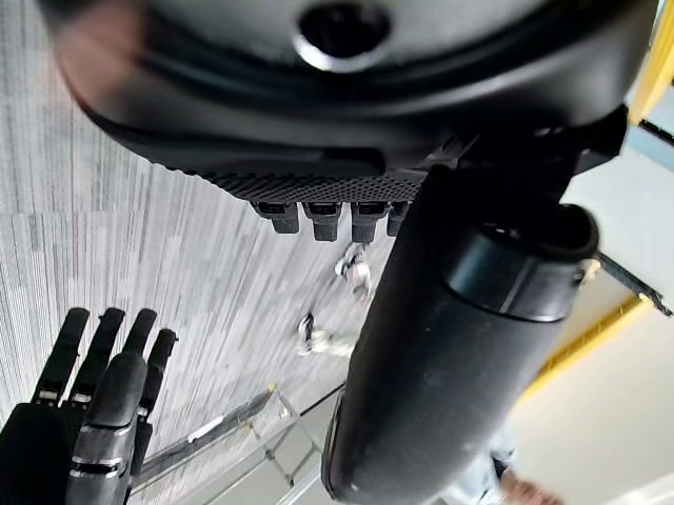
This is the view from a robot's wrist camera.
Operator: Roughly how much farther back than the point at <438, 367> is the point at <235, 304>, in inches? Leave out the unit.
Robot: 45.1
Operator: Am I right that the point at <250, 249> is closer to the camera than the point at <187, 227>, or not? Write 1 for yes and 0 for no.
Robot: 0
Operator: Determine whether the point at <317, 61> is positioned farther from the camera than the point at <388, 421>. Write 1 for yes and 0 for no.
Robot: 0
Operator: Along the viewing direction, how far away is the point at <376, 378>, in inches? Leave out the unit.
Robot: 2.5
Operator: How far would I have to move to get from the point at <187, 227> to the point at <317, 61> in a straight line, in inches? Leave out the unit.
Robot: 35.2
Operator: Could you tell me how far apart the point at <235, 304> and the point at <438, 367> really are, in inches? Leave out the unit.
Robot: 48.9
